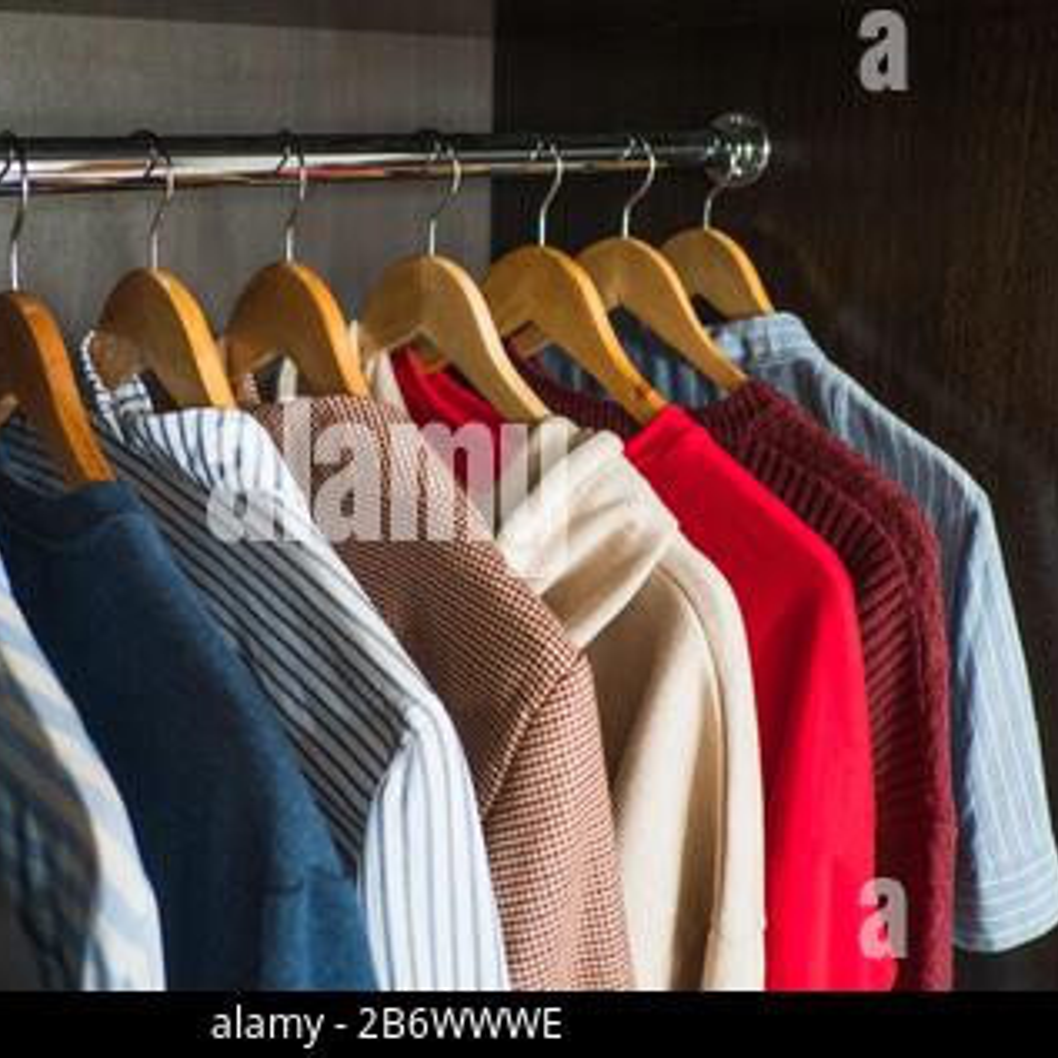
real length of the shirt sleeve located at (x=999, y=765) - 0.26 m
farther one between the dark red sweater located at (x=882, y=615) and the white striped shirt located at (x=325, y=685) - the dark red sweater
